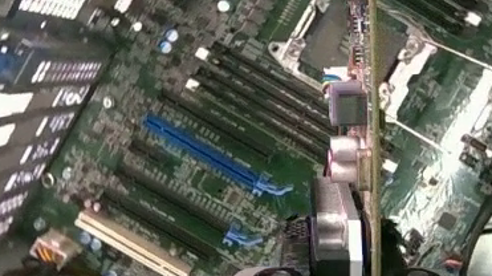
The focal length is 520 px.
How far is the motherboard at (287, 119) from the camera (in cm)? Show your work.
True size ≈ 29.4 cm
Edges: (100, 17), (470, 220)
Apparent size = √((470 - 100)² + (220 - 17)²) = 422 px
Depth = focal length × true size / apparent size = 520 × 29.4 / 422 = 36.2 cm
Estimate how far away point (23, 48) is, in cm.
25.9
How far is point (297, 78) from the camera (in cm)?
36.7
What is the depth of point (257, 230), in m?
0.369
